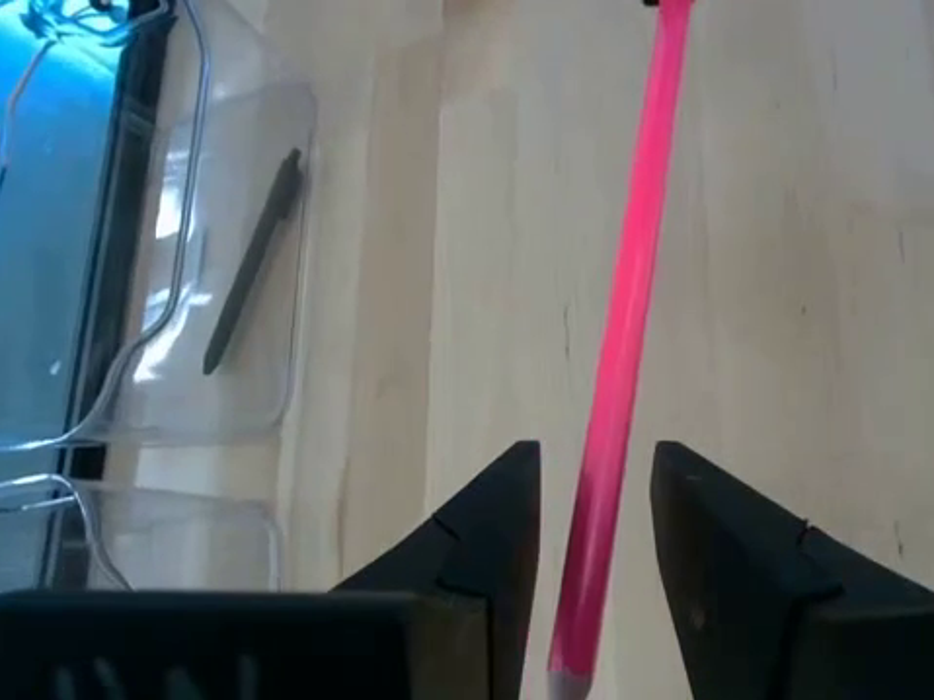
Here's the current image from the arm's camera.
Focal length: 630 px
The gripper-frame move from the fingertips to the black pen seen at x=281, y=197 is 17 centimetres left, 2 centimetres up and 30 centimetres forward.
